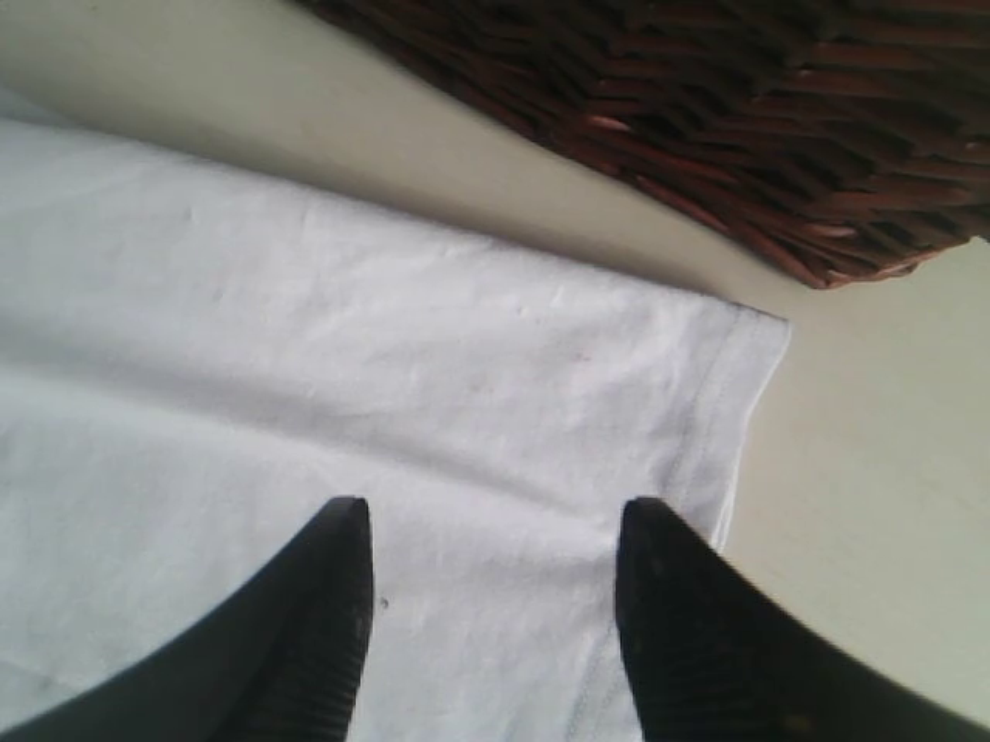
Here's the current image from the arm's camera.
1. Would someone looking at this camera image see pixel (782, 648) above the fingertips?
no
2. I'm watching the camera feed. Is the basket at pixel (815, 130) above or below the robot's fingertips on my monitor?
above
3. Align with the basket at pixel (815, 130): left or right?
right
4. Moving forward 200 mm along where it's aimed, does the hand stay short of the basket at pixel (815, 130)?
no
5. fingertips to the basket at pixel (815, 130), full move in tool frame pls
84 mm right / 54 mm up / 100 mm forward
